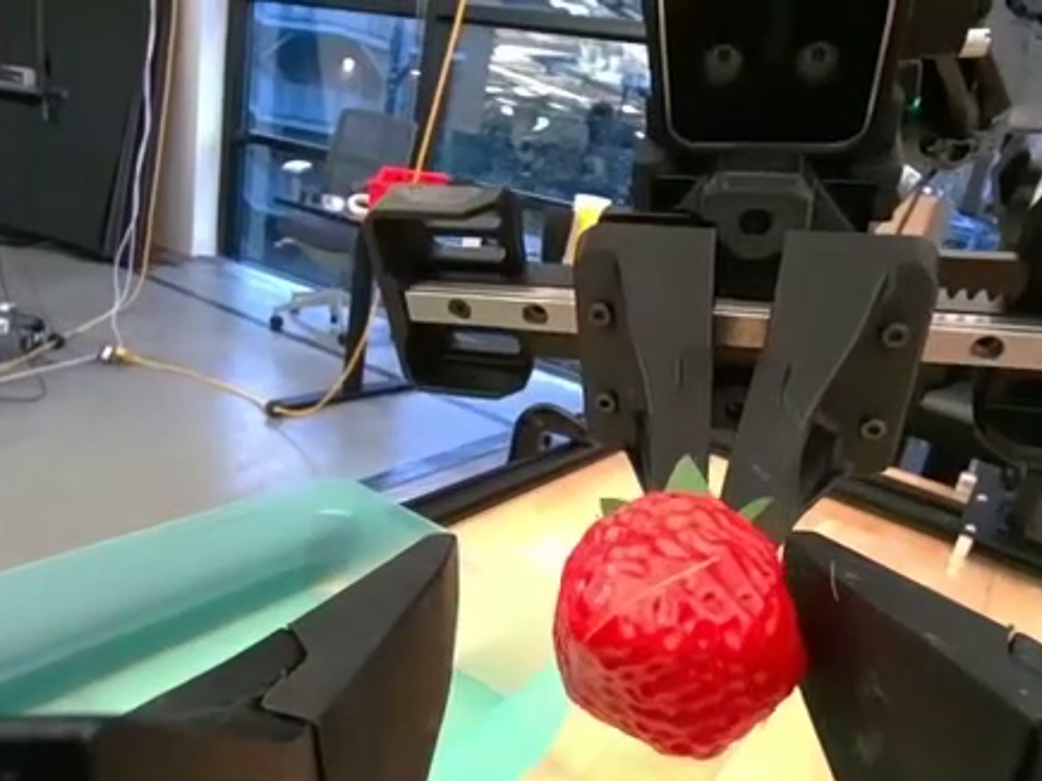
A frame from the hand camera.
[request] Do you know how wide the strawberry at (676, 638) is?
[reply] roughly 0.031 metres
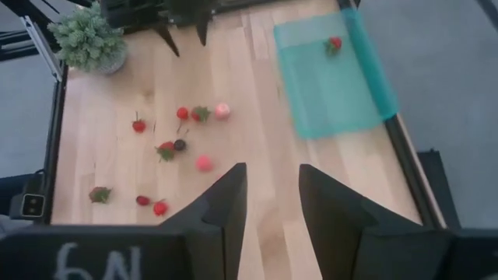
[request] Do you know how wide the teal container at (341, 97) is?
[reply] roughly 0.193 metres
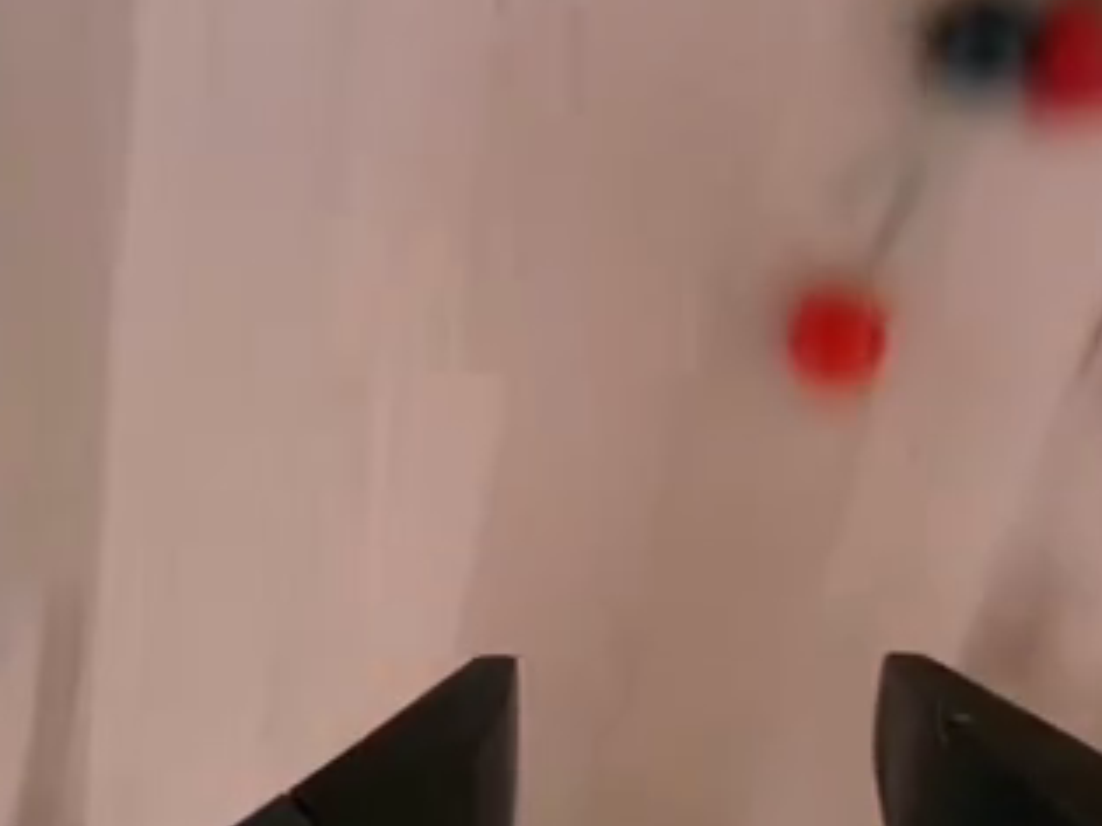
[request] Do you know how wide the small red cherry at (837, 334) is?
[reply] roughly 0.024 metres
